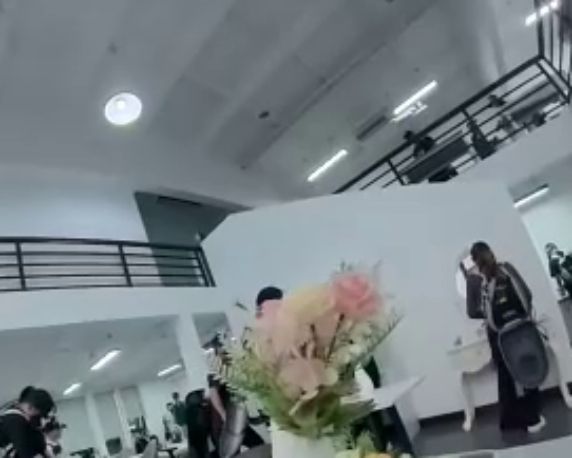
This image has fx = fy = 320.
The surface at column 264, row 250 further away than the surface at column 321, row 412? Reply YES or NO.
YES.
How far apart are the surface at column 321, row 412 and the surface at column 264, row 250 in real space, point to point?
13.5 feet.
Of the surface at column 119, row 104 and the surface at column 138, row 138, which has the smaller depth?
The surface at column 119, row 104.
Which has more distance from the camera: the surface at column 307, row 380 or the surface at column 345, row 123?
The surface at column 345, row 123.
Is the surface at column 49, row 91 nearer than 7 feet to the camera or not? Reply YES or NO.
NO.
